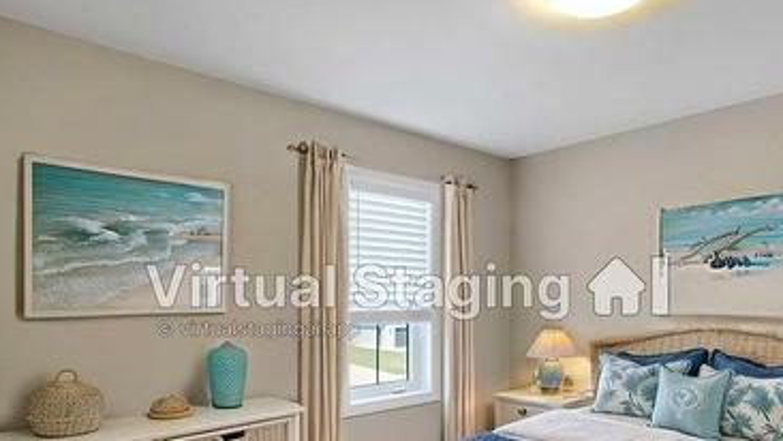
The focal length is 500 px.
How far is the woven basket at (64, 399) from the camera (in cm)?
197.1
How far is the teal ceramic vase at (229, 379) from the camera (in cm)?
247.3
